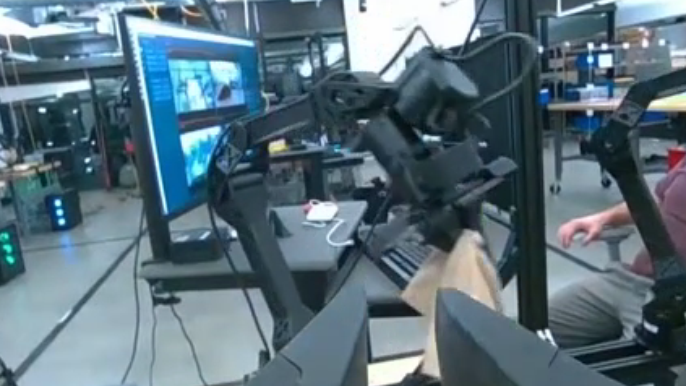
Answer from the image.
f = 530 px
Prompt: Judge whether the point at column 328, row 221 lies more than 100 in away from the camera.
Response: No.

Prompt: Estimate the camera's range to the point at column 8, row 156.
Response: I'd estimate 540.9 cm.

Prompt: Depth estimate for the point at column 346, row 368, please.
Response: 7.1 cm, roughly.

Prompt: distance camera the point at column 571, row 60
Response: Estimated at 548.9 cm.

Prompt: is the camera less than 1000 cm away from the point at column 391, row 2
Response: Yes.

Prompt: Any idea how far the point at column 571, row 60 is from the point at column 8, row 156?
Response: ~592.2 cm

